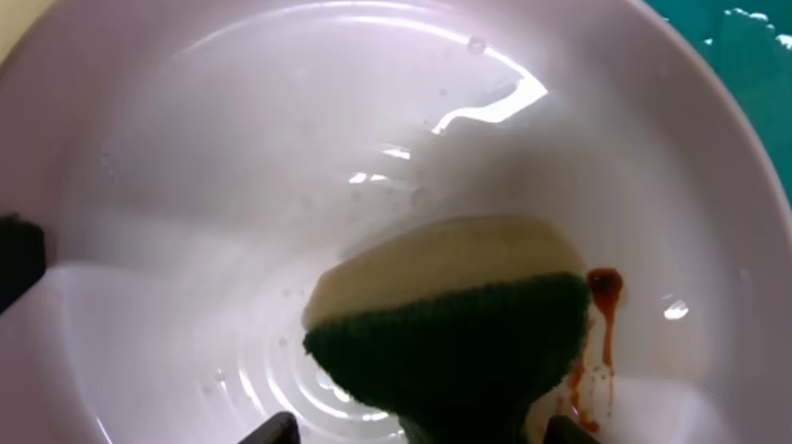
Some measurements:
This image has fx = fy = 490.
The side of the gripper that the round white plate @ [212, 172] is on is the left.
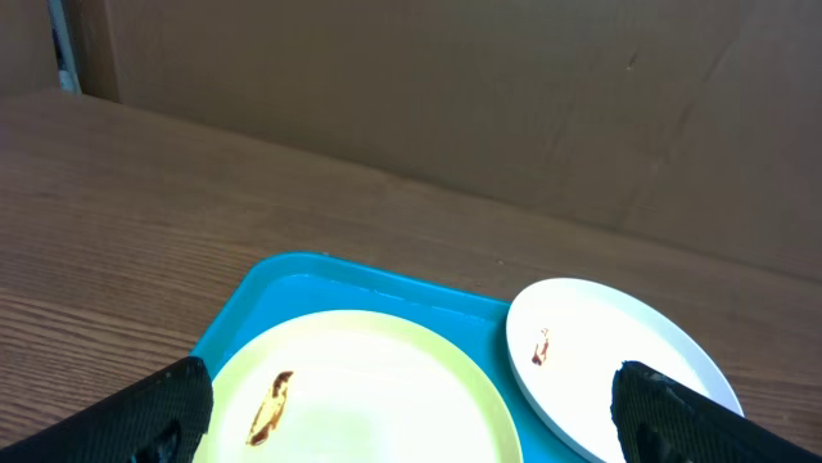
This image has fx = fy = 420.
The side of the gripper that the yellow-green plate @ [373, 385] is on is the left.
